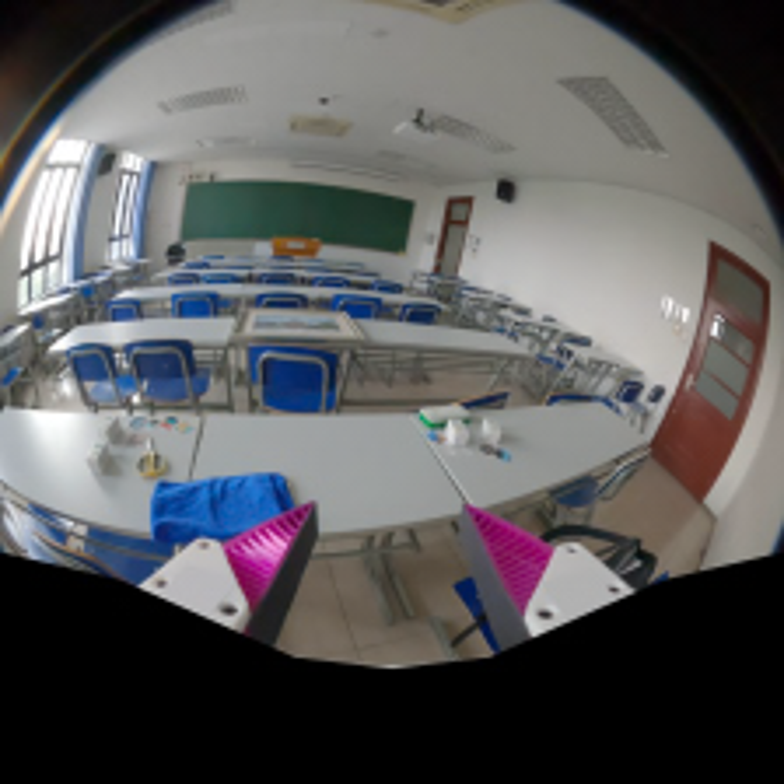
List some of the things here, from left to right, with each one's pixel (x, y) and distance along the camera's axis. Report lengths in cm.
- blue chair: [166, 372], 110.5 cm
- blue chair: [201, 302], 182.9 cm
- blue towel: [222, 505], 48.4 cm
- blue chair: [285, 299], 198.9 cm
- blue chair: [292, 379], 125.0 cm
- green chalkboard: [334, 215], 618.3 cm
- blue chair: [355, 306], 222.2 cm
- blue chair: [411, 313], 244.9 cm
- brown door: [456, 211], 629.5 cm
- blue chair: [491, 400], 113.1 cm

